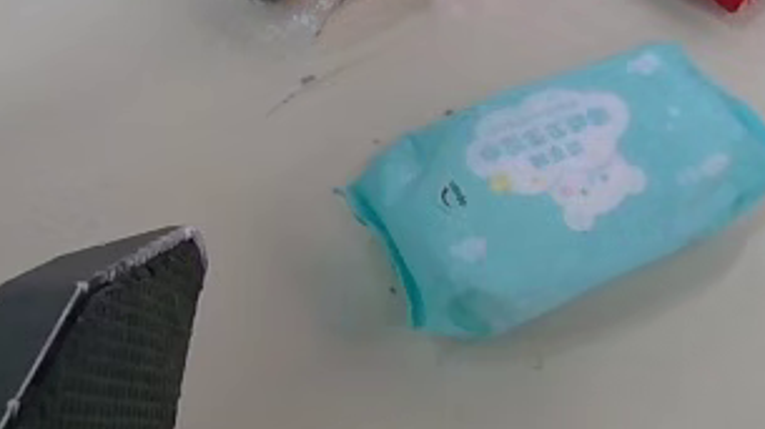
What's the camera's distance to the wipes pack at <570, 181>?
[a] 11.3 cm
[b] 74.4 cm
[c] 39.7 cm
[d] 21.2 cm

[d]

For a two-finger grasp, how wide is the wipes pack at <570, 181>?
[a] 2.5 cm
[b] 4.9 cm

[b]

